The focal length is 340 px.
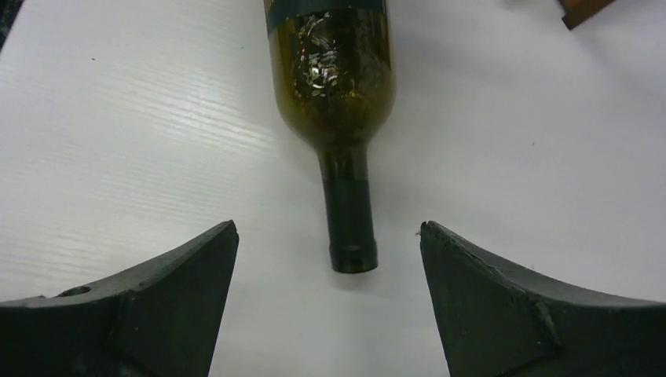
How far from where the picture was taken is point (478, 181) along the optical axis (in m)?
0.267

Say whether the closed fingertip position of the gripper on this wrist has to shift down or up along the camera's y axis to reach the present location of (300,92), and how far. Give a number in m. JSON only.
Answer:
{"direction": "up", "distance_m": 0.069}

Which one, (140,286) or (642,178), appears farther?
(642,178)

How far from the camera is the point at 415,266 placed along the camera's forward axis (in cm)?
24.5

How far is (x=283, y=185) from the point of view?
9.23 inches

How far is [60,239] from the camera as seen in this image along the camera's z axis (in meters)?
0.202

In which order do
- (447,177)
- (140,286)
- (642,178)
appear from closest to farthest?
1. (140,286)
2. (447,177)
3. (642,178)

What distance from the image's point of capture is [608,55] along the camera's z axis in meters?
0.315

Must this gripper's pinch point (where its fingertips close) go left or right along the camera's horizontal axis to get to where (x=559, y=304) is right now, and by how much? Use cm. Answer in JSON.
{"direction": "right", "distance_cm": 4.2}

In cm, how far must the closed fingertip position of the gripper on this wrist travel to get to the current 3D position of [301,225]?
8.6

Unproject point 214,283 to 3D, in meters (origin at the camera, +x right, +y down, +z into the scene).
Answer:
(-0.041, 0.033, 0.119)

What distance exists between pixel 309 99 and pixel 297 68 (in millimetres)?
18

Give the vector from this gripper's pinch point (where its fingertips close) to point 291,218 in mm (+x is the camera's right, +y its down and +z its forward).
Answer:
(-25, 3, 83)

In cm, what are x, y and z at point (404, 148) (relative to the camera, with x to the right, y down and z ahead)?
(5.6, -3.2, 25.8)

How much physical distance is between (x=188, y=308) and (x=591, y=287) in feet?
1.021

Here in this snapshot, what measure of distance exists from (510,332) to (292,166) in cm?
18.2

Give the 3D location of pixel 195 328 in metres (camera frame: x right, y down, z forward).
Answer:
(-0.041, 0.043, 0.103)

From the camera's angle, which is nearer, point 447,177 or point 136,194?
point 136,194

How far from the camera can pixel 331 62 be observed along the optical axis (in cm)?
17.8

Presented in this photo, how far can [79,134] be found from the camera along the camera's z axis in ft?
0.699

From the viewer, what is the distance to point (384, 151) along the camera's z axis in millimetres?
254

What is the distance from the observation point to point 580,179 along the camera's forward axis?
0.942 ft

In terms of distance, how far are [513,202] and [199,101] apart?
249 millimetres

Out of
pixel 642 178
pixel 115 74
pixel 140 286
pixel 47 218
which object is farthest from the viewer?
pixel 642 178

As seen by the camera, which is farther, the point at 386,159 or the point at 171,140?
the point at 386,159

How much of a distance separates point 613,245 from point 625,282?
0.102 feet

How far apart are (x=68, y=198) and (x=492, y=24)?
0.347 metres
